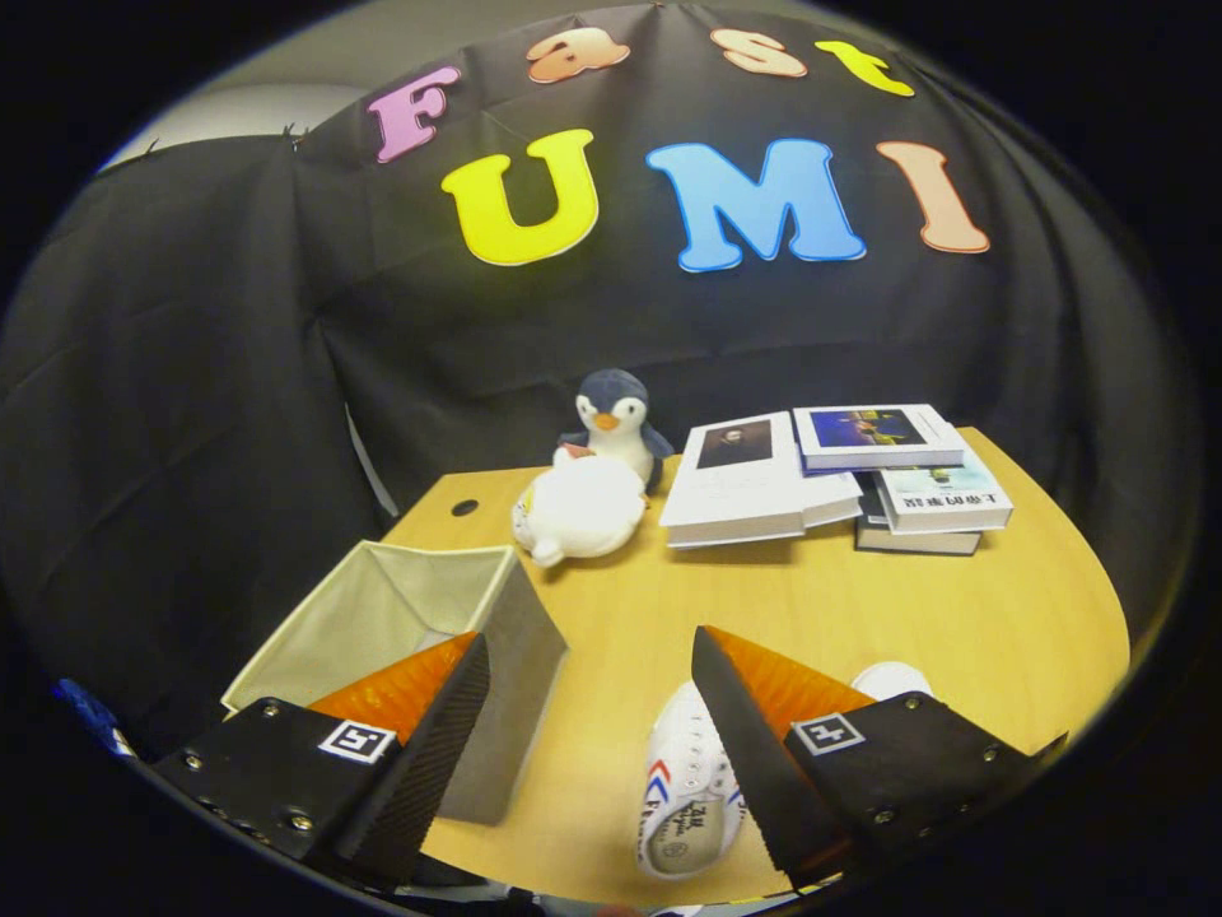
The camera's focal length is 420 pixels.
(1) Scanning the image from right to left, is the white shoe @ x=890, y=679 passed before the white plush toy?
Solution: Yes.
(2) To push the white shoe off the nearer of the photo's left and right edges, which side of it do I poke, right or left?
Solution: Left.
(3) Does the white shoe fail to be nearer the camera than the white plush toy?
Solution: No.
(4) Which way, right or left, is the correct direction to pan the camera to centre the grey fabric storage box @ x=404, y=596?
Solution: Left.
